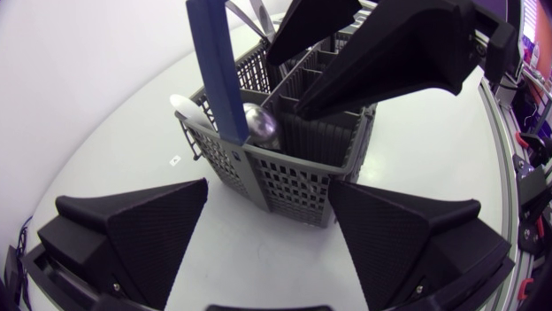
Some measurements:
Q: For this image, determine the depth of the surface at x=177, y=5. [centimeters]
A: 46.1 cm
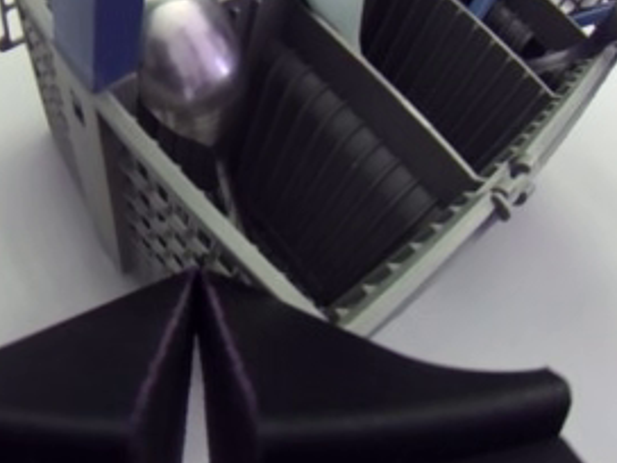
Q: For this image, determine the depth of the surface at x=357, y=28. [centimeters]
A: 15.7 cm
